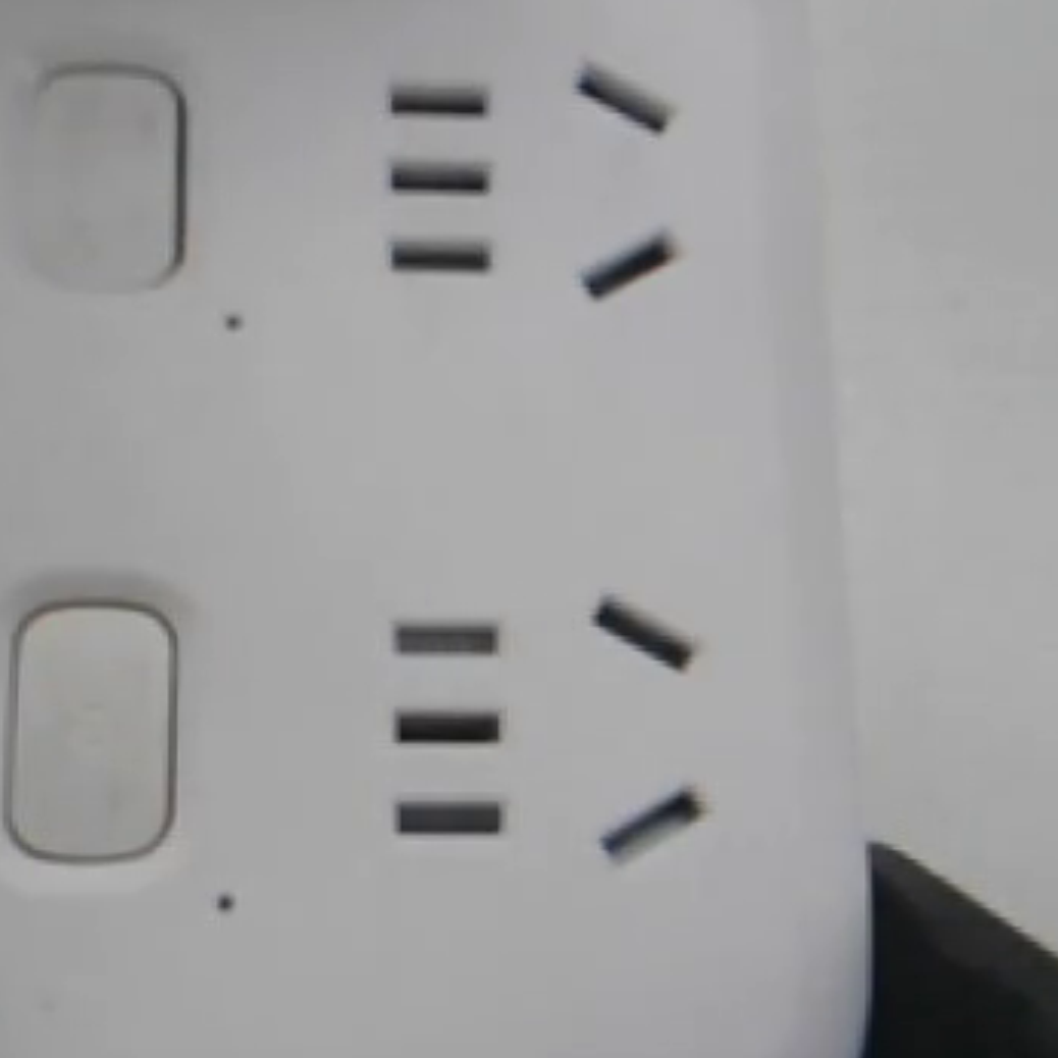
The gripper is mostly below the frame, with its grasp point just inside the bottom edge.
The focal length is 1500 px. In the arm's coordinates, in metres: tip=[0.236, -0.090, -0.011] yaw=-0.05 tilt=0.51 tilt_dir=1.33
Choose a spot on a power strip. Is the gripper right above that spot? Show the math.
Power strip: pixel (353, 561)
Spot straight below the gripper: (367, 1015)
Error right in the picture ≈ -0.004 m
Error up in the picture ≈ 0.031 m
Picture right, in the arm's axes = (cos(yaw), sin(yaw)) = (cos(-0.05), sin(-0.05)) = (0.999, -0.050)
Picture up, in the arm's axes = (-sin(yaw), cos(yaw)) = (0.050, 0.999)
Move = error right × picture right + error up × picture up = -0.004 × (0.999, -0.050) + 0.031 × (0.050, 0.999) = (-0.002, 0.031) m
Goal = tip + move = (0.236, -0.090) + (-0.002, 0.031) = (0.234, -0.059) m
Length of the move = √((-0.002)² + 0.031²) = 0.031 m
Lined up (within 0.02 m)? 0.031 ≥ 0.02, so no
